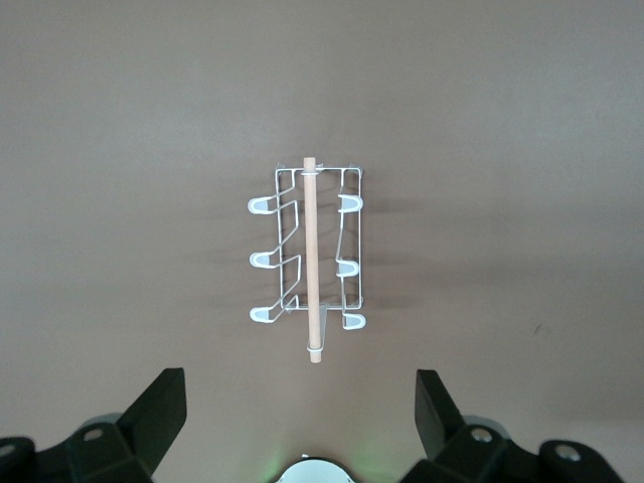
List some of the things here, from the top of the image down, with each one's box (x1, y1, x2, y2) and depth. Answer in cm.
- wooden dowel: [304, 157, 322, 363]; 44.0 cm
- white wire rack: [248, 165, 366, 360]; 47.6 cm

